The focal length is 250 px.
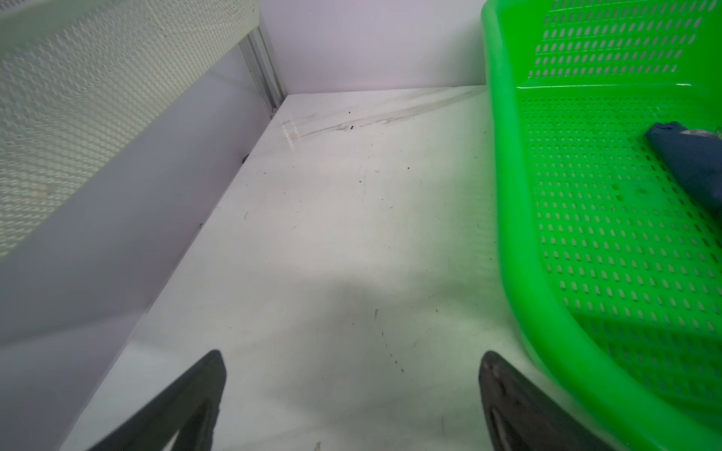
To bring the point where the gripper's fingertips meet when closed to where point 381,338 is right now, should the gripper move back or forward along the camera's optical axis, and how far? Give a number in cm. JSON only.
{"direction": "forward", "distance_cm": 8.9}

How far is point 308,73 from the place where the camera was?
422mm

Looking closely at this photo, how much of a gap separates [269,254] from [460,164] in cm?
21.2

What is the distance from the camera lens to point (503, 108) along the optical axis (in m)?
0.145

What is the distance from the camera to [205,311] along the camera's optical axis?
0.732ft

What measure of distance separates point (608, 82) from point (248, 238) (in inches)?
16.71

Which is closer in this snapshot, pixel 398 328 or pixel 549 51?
pixel 398 328

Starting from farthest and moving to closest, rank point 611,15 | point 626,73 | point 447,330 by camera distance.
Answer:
point 626,73
point 611,15
point 447,330

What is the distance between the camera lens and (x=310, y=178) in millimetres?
295

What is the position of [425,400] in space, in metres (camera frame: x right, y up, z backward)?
(0.044, -0.103, -0.157)

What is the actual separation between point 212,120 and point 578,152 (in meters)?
0.414

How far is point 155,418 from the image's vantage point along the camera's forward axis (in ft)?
0.212

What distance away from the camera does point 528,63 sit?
295 mm

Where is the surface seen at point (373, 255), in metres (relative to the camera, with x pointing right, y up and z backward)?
(0.017, -0.027, -0.223)

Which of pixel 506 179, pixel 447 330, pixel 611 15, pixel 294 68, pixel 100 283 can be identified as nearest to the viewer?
pixel 506 179

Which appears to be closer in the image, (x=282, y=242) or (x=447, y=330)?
(x=447, y=330)

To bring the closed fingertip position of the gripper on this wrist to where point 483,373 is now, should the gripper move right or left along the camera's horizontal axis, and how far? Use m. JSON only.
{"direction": "right", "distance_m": 0.048}

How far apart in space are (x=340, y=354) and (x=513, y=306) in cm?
12.6

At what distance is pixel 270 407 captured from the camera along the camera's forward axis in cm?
17.1

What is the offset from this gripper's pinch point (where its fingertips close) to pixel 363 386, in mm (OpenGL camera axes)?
(7, -50, -73)

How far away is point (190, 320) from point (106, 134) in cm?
15.3

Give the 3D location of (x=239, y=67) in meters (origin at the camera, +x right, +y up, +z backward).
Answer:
(-0.169, 0.211, -0.372)

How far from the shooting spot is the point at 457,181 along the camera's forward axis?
25.4 cm

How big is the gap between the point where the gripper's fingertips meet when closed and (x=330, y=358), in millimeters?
98

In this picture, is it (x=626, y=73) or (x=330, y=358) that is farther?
(x=626, y=73)

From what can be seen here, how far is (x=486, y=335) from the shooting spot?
0.171 m

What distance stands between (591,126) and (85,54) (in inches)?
15.10
